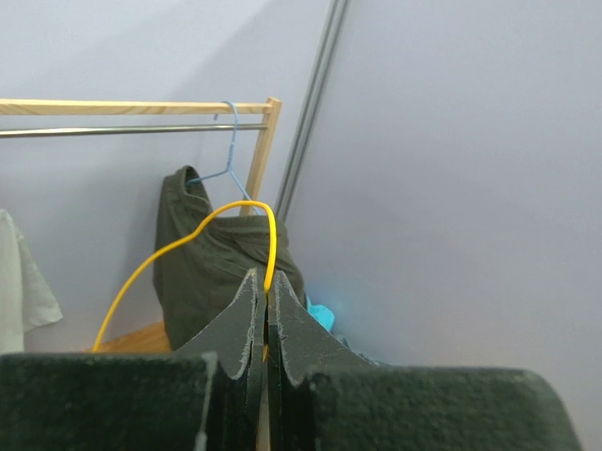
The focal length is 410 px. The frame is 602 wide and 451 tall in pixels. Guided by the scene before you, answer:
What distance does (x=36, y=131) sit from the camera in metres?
0.431

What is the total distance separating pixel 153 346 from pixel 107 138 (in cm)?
49.6

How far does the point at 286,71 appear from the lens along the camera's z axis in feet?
2.869

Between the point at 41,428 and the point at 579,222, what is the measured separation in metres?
0.799

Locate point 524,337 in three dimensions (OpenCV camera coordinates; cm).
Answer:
(40.4, 20.3, 76.5)

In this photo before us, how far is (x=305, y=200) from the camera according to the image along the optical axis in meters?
1.054

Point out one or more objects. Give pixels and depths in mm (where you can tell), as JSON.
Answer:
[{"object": "rack", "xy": [99, 107], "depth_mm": 462}, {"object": "yellow cable", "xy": [183, 240]}]

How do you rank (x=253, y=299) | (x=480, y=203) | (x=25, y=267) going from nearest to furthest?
1. (x=253, y=299)
2. (x=25, y=267)
3. (x=480, y=203)

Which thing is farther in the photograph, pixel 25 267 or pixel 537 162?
pixel 537 162

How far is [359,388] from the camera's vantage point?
0.032 m

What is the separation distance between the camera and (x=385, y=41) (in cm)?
83.6

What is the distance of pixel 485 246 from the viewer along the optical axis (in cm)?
78.2

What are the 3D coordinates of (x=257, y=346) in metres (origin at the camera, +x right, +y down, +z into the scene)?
(-0.009, 0.025, 0.082)

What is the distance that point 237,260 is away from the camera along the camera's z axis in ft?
2.060

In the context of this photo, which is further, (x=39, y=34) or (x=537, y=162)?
(x=537, y=162)

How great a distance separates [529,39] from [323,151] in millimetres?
457

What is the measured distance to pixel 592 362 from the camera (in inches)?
27.65

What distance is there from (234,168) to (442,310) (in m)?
0.542
